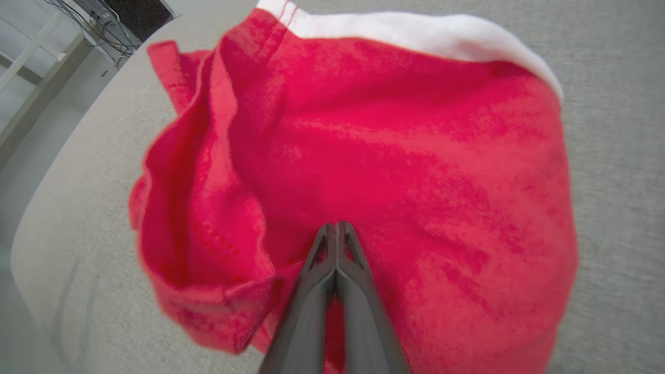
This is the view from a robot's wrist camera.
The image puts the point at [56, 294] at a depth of 233 millimetres.
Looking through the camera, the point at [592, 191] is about 101 millimetres away.
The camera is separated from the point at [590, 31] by 130 millimetres.
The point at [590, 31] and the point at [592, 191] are 100 millimetres apart.
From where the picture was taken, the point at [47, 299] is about 239 millimetres away.
